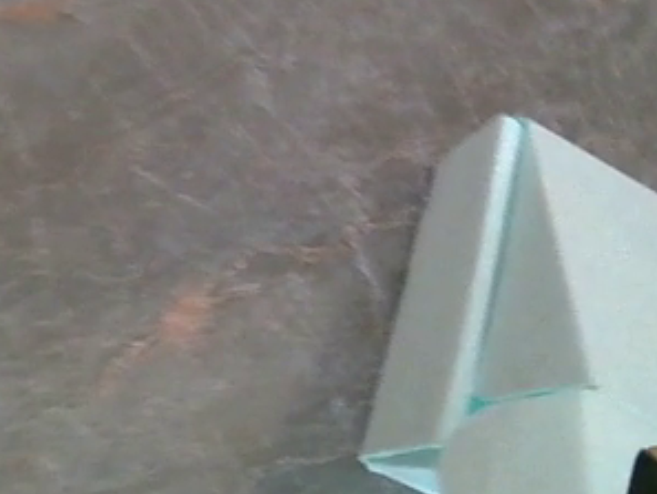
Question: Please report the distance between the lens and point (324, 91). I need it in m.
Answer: That's 0.282m.

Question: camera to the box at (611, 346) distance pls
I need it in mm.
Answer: I'd say 215mm.

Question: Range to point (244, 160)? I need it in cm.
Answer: 26.1cm from the camera.

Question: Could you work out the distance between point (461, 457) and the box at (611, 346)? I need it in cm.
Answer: I get 4.4cm.

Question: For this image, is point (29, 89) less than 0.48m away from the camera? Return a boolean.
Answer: true

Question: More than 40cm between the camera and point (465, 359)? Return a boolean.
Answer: false

